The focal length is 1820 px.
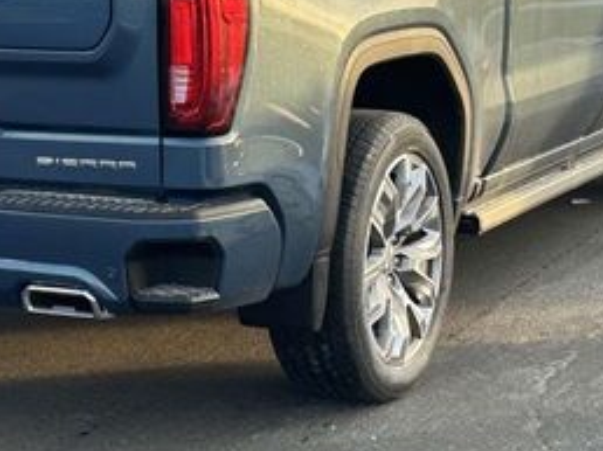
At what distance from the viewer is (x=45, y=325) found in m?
6.08

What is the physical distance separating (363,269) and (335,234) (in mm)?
135

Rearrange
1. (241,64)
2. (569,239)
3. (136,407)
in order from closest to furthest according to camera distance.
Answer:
(241,64)
(136,407)
(569,239)

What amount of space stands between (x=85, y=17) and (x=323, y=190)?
2.66 ft

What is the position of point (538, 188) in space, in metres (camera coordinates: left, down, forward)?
(-0.80, -0.13, 6.27)

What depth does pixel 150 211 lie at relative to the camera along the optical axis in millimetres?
4372

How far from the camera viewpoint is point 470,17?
18.1 feet

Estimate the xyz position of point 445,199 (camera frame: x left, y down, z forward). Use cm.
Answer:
(-42, -8, 546)

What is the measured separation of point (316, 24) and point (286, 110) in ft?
0.88

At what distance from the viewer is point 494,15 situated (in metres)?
5.67

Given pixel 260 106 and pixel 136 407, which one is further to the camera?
pixel 136 407

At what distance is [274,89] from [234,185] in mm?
267

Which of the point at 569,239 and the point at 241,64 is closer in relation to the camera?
the point at 241,64

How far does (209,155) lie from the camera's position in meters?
4.36

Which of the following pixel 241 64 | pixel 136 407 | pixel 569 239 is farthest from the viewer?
pixel 569 239

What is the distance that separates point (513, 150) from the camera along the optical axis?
19.8ft

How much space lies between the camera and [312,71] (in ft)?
15.3

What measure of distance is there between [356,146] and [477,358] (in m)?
1.06

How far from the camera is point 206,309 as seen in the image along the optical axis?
4.48 m

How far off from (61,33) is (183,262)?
2.09ft

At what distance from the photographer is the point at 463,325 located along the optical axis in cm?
608

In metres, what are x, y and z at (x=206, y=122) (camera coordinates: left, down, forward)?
(0.23, -0.25, 4.35)

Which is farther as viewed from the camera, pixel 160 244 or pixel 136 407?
pixel 136 407
